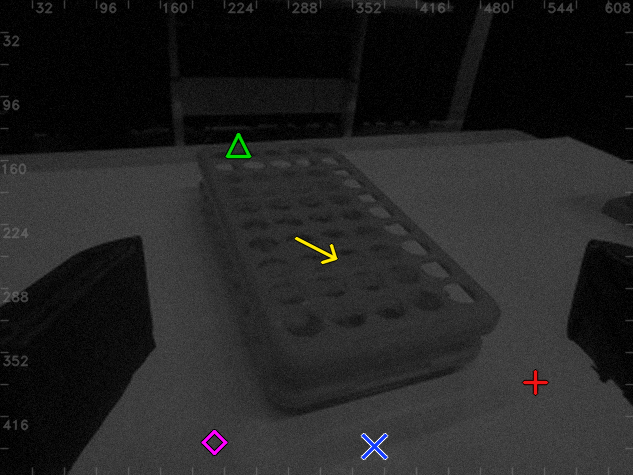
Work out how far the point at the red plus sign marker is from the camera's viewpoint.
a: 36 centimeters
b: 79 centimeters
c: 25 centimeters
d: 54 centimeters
c
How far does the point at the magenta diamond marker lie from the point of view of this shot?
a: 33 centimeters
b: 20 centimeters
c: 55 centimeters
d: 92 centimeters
b
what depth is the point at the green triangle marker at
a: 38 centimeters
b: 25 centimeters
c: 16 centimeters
a
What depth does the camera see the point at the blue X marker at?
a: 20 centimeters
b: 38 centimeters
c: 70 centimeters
a
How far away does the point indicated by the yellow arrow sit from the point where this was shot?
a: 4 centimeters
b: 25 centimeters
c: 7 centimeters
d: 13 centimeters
b
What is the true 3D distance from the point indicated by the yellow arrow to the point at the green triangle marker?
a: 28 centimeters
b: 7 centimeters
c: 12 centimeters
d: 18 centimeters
d
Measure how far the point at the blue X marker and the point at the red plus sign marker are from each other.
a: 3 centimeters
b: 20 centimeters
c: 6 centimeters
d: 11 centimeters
d
